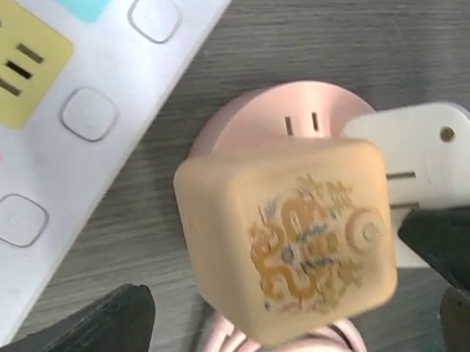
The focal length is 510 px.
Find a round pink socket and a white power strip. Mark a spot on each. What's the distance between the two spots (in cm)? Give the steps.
Round pink socket: pixel (282, 119), depth: about 20.4 cm
White power strip: pixel (23, 119), depth: about 16.0 cm
Gap across the image: about 8.1 cm
Depth gap = 20.4 - 16.0 = 4.4 cm
Straight-line distance = sqrt(gap across the image^2 + depth gap^2) = sqrt(8.1^2 + 4.4^2) = 9.2 cm
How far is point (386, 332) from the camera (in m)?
0.288
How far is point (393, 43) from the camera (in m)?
0.260
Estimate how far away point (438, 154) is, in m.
0.195
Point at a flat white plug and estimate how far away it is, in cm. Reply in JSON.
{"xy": [423, 174], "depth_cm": 20.0}
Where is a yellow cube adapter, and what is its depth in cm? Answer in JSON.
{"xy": [289, 240], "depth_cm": 14.7}
